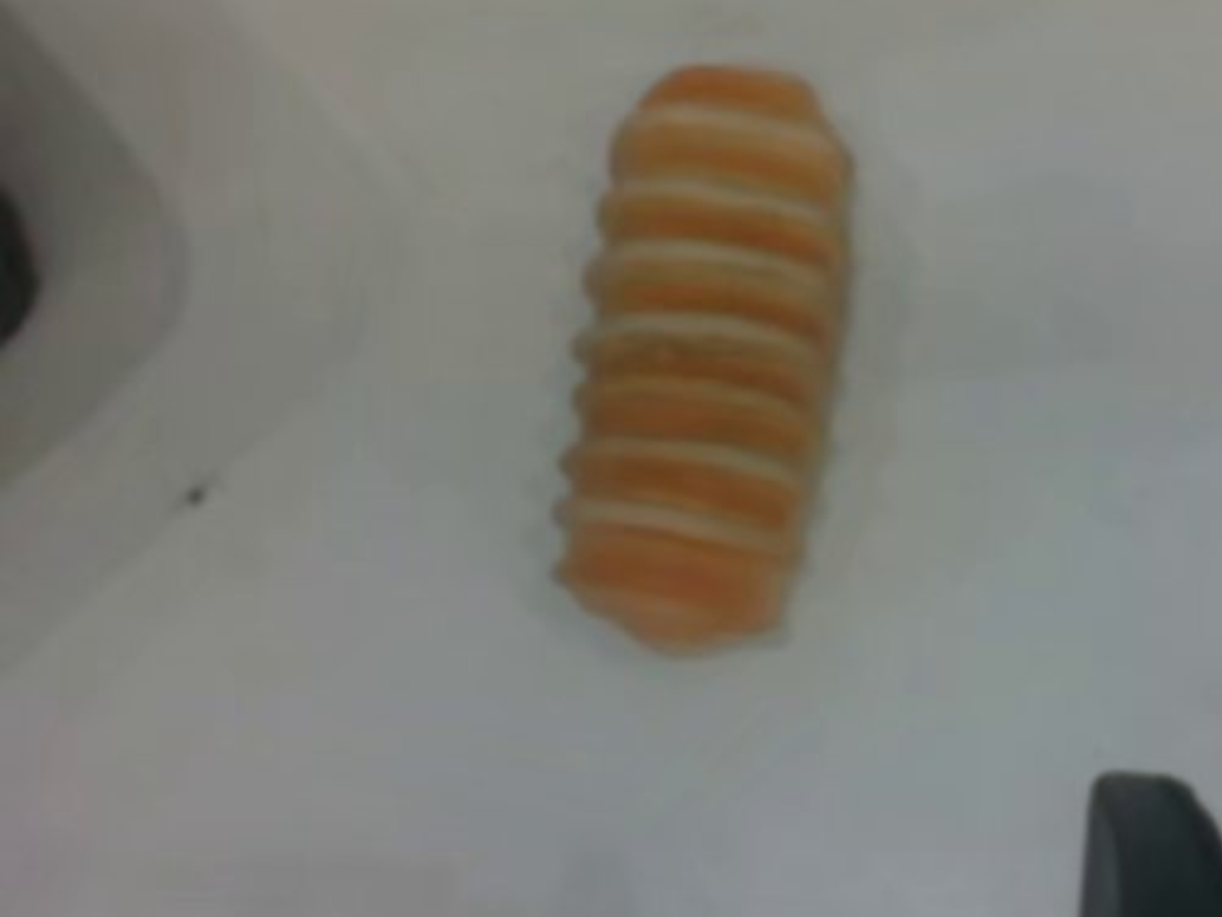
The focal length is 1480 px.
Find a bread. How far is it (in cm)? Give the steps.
Position in the image: (708, 352)
Endpoints: (664, 649), (747, 72)
Span in pixels = √((747 − 664)² + (649 − 72)²) = 583 px
Actual span ≈ 14.7 cm
Depth = focal length × actual span ÷ span in pixels = 1480 × 14.7 ÷ 583 = 37.3 cm
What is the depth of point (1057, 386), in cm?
37.5
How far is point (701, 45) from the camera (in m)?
0.416
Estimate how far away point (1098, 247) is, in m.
0.383
